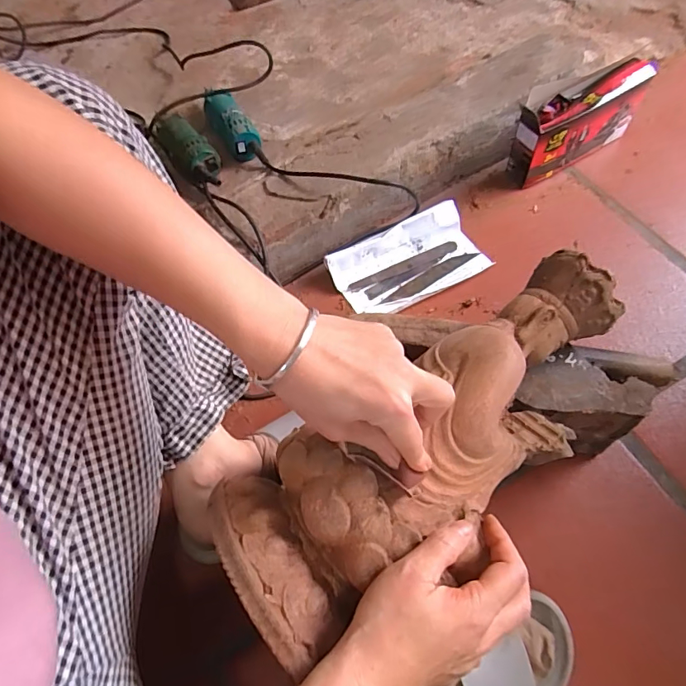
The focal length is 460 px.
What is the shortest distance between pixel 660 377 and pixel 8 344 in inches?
25.78

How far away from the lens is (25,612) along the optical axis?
21.8 centimetres

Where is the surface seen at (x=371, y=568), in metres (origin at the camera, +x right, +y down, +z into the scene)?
(0.019, 0.146, 0.301)

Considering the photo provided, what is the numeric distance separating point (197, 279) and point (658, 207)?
0.78 metres

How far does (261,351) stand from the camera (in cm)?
26.7

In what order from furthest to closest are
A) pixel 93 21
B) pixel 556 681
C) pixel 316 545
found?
1. pixel 93 21
2. pixel 556 681
3. pixel 316 545

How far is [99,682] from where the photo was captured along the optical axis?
311 mm

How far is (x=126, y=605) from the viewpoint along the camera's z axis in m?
0.36

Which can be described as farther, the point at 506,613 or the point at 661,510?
the point at 661,510

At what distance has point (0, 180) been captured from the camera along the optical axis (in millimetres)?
235

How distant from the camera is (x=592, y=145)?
30.37 inches

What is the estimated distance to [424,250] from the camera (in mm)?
710

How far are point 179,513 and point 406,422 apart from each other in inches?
12.32

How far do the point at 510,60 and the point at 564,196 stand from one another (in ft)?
0.84

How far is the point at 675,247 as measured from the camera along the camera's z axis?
0.70m

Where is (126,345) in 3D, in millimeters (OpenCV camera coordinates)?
(-161, 2, 344)

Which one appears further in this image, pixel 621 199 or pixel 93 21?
pixel 93 21

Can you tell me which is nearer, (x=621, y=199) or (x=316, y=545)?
(x=316, y=545)

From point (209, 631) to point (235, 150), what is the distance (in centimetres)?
64.6

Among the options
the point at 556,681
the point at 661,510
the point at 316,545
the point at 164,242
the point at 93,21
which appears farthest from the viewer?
the point at 93,21

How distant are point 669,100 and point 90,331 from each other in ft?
3.42

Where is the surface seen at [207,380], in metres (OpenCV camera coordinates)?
(-0.131, 0.036, 0.446)

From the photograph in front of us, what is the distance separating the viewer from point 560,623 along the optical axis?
429 mm
